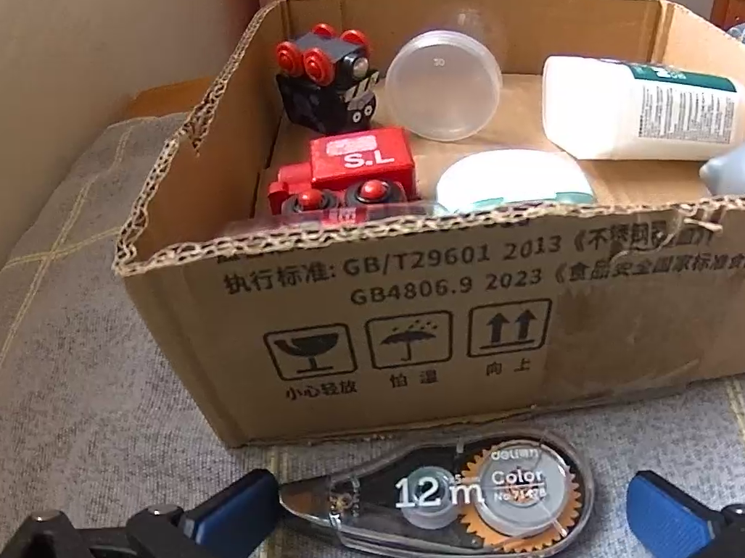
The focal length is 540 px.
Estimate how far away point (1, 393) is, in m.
0.167
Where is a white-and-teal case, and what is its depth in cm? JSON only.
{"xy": [511, 183], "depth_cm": 18.5}
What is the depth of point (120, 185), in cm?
25.1
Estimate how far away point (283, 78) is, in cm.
23.7
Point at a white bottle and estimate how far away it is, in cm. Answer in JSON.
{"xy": [643, 107], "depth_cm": 19.8}
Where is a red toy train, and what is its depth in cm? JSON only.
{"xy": [352, 176], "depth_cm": 17.4}
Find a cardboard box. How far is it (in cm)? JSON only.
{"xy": [534, 310], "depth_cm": 13.0}
